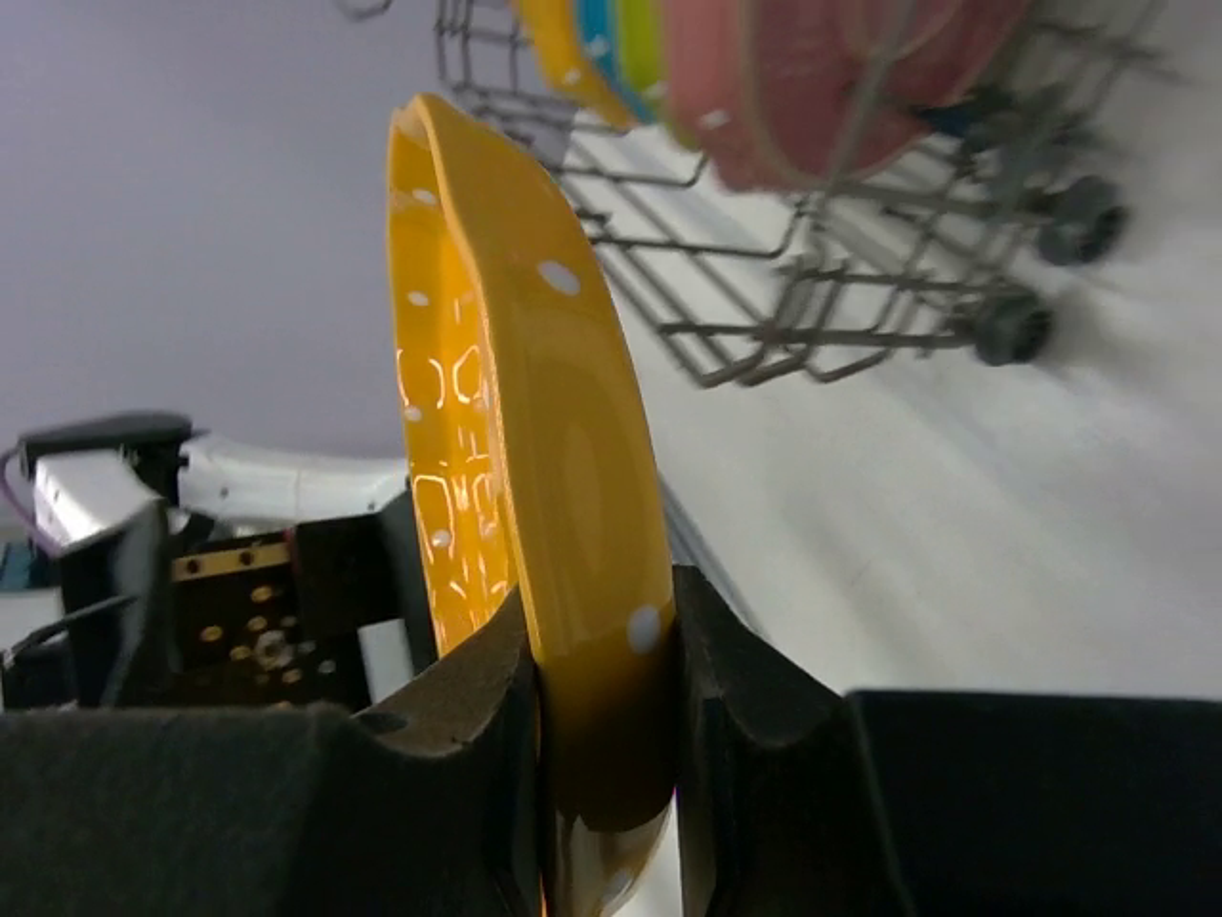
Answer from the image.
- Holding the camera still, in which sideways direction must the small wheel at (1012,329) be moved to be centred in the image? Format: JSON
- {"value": "left"}
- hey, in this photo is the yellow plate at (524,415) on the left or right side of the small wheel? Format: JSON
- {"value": "left"}
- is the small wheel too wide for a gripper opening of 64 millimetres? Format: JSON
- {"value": false}
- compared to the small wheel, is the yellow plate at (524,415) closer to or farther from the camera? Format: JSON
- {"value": "closer"}
